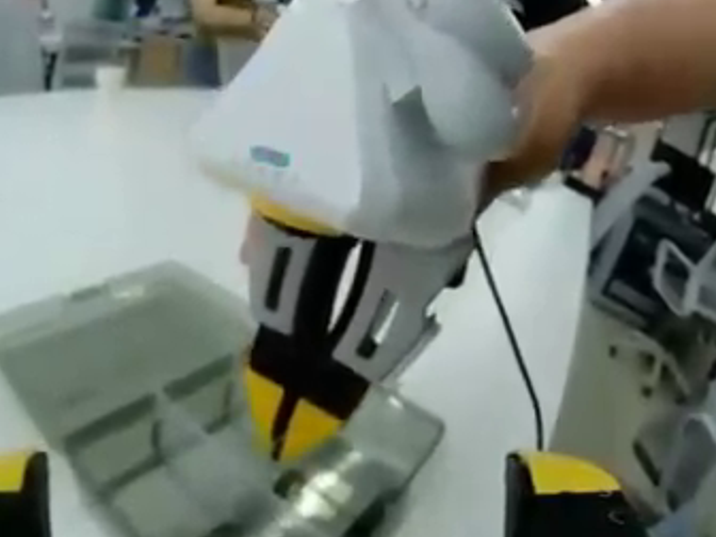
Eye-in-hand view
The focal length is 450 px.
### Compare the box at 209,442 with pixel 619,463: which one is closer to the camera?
box at 209,442

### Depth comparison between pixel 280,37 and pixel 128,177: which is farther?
pixel 128,177

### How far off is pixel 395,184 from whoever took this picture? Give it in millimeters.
91

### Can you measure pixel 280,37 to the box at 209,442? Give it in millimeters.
164

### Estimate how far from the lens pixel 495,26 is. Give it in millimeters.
71

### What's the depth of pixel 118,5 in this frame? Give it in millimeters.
2907

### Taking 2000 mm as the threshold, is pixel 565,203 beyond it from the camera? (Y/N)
N

